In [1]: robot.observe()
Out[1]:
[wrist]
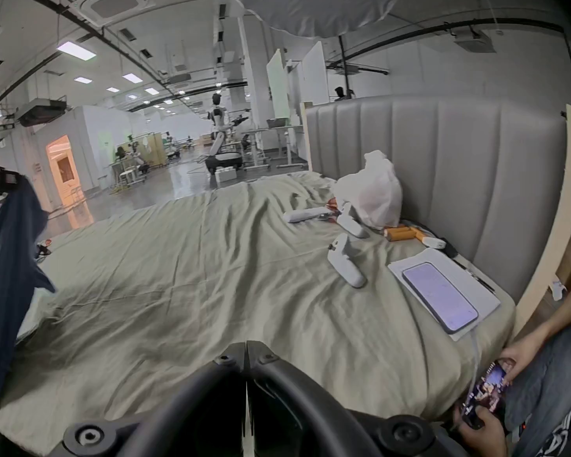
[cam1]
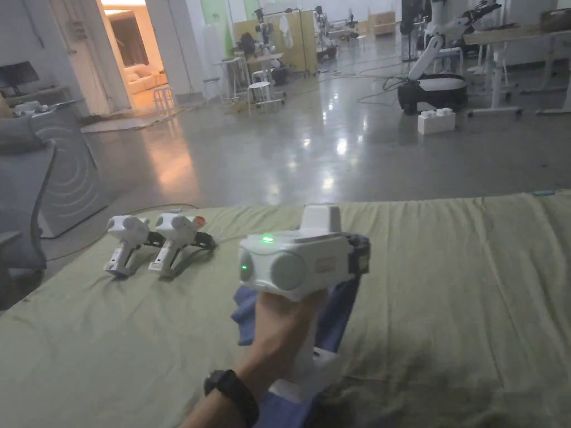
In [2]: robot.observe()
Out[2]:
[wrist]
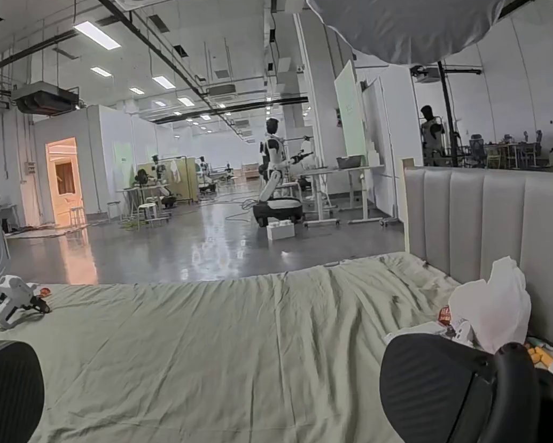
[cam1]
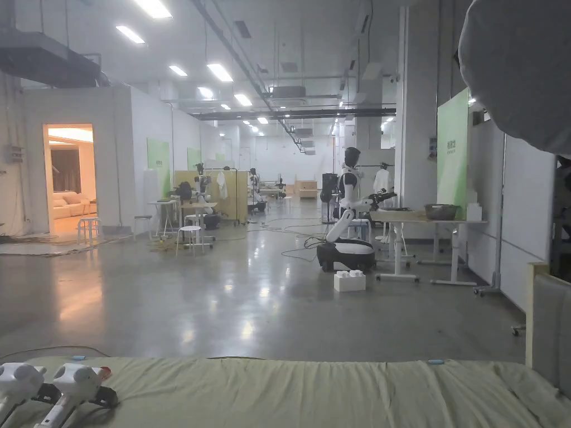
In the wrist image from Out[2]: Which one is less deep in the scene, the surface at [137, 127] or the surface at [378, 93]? The surface at [378, 93]
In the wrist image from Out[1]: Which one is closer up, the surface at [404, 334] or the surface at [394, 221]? The surface at [404, 334]
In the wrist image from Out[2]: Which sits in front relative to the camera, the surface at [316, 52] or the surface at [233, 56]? The surface at [316, 52]
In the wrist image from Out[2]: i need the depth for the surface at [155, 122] 23.8 feet
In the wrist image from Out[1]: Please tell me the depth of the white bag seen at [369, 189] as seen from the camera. 1.8 feet
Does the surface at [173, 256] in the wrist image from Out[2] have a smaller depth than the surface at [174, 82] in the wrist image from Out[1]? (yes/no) Yes
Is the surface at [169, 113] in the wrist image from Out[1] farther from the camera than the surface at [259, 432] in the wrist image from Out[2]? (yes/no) Yes
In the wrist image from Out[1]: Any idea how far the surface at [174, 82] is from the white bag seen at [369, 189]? 26.6 feet
